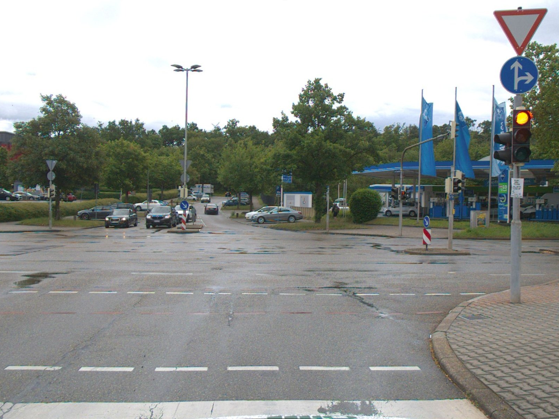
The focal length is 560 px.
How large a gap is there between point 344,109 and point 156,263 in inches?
1221

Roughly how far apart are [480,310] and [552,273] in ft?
22.6

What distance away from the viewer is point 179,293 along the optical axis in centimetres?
1040

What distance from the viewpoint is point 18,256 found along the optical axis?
57.3 feet

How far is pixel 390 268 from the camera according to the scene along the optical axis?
49.5 ft

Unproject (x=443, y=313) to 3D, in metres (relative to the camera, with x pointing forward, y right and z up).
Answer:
(8.66, 2.52, -1.53)

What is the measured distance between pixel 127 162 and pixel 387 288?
193 feet

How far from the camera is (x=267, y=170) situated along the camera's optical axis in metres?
46.4

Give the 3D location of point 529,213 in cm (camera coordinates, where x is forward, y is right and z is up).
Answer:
(5392, 2398, -37)

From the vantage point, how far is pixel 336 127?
44.1 m

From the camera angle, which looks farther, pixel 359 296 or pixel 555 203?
pixel 555 203

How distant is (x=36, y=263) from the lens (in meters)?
15.3

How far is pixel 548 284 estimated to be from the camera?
1160cm

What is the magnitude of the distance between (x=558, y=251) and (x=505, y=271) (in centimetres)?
954

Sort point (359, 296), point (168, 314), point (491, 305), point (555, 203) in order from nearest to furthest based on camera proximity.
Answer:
point (168, 314), point (491, 305), point (359, 296), point (555, 203)

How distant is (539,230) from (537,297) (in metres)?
28.6

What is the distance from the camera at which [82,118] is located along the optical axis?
46085mm

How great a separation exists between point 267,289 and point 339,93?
36.4 meters

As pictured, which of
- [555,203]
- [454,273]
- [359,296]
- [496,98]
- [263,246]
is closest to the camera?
[359,296]

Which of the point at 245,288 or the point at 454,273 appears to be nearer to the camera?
the point at 245,288

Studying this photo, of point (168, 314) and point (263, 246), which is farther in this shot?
point (263, 246)

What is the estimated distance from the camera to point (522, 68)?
30.0ft

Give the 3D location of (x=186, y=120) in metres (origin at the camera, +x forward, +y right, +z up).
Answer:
(36.93, -6.08, 5.56)
